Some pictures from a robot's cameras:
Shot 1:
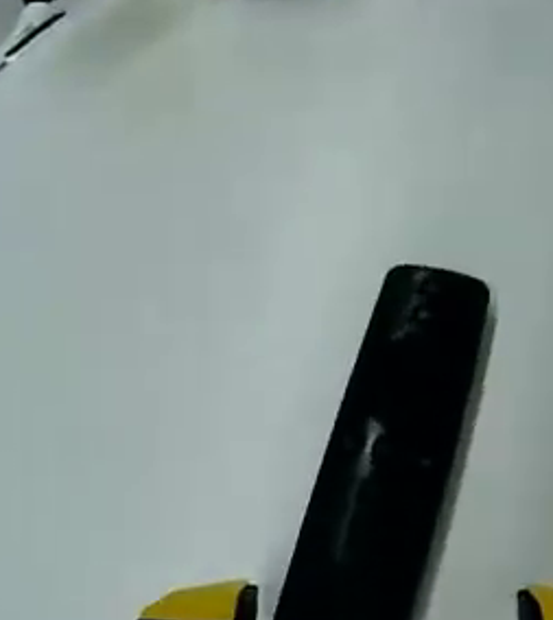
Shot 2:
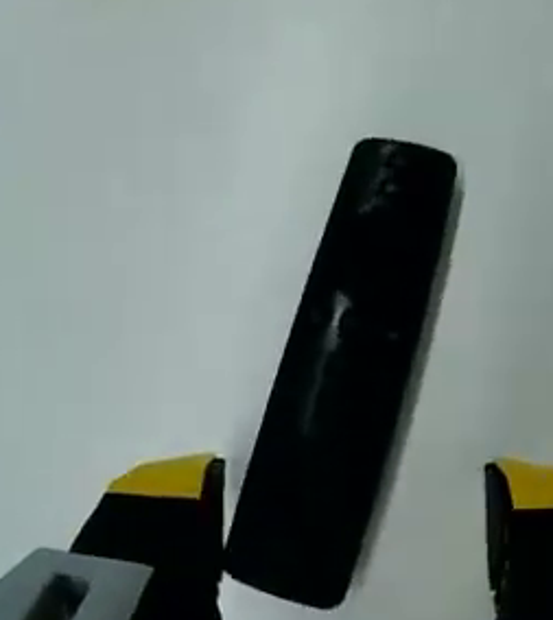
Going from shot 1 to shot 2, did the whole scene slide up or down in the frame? up
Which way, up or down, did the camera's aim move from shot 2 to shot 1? up
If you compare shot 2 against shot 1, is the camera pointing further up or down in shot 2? down
